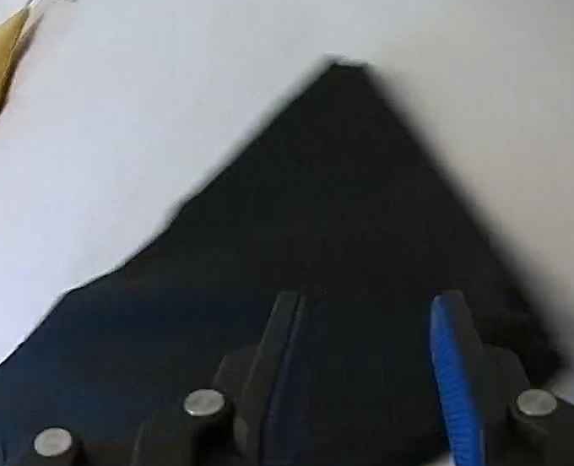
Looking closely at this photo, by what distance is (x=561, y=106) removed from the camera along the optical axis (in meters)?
0.186

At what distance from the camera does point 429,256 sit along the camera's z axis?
8.13 inches

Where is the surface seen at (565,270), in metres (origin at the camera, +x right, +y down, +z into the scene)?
(0.099, 0.016, 0.167)

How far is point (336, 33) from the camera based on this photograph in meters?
0.298

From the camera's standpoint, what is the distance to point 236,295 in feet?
0.873

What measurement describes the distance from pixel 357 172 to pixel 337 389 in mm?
103

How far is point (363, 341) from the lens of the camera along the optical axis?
8.33 inches

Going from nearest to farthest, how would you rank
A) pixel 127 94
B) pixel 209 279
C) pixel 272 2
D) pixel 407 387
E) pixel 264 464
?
1. pixel 264 464
2. pixel 407 387
3. pixel 209 279
4. pixel 272 2
5. pixel 127 94

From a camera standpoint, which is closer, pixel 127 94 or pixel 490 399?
pixel 490 399

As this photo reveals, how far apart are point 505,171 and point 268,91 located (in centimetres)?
17.4

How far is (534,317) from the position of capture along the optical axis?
170 mm

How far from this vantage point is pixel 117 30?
1.939 ft

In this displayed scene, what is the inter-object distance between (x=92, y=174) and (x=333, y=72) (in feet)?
0.932

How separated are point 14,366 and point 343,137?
33.9 centimetres

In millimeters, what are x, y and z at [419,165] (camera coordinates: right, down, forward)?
(59, -30, 225)

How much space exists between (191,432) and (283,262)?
180 millimetres

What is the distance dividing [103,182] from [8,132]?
53.4cm

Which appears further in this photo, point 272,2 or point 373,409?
point 272,2

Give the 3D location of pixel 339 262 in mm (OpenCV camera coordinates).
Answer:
(24, 13, 235)

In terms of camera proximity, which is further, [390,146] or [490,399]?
[390,146]

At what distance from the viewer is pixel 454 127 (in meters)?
0.219

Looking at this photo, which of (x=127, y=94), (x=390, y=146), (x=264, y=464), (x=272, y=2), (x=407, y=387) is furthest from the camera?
(x=127, y=94)

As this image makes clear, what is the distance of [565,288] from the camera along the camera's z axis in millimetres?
165
